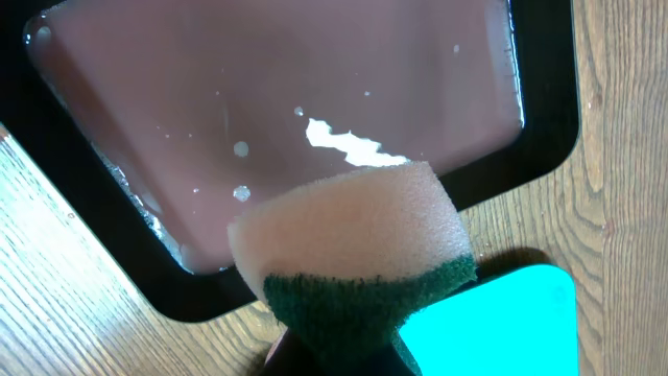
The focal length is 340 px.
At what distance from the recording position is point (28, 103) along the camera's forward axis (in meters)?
0.159

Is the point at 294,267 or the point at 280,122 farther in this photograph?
the point at 280,122

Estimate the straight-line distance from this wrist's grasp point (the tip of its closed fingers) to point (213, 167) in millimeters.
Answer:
140

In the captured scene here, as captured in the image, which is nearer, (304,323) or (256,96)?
(304,323)

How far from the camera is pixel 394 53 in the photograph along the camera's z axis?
199 millimetres

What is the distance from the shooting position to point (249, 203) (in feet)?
0.716

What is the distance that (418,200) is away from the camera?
0.255 feet

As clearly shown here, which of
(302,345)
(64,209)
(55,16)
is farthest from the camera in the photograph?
(64,209)

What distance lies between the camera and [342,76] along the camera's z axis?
7.82 inches

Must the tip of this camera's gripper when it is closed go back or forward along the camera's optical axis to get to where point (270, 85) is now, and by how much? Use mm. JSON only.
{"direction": "forward", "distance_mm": 98}

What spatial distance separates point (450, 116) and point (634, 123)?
6.03 inches

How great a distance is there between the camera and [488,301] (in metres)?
0.289

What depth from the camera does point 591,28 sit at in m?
0.218

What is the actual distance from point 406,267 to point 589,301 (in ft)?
1.139

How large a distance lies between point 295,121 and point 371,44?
62 millimetres

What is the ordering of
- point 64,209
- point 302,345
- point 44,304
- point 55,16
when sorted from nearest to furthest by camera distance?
point 302,345 → point 55,16 → point 64,209 → point 44,304

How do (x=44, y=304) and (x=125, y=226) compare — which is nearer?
(x=125, y=226)

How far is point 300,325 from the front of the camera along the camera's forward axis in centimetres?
6.7

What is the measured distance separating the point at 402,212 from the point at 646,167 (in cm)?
30.6

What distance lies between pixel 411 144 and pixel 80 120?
192 mm

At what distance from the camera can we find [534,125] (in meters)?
0.220

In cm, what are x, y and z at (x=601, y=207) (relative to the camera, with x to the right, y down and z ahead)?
(22.1, 1.5, 27.7)

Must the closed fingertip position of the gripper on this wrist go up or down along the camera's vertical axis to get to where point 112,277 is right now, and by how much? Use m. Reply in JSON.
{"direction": "down", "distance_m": 0.026}

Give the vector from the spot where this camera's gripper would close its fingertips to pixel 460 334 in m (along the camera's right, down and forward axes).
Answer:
(0.113, 0.096, 0.204)

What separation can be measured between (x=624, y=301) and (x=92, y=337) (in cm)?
46.5

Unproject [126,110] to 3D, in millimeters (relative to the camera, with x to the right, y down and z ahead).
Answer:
(-114, -43, 185)

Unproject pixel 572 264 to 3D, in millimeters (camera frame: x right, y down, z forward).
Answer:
(210, 67, 296)
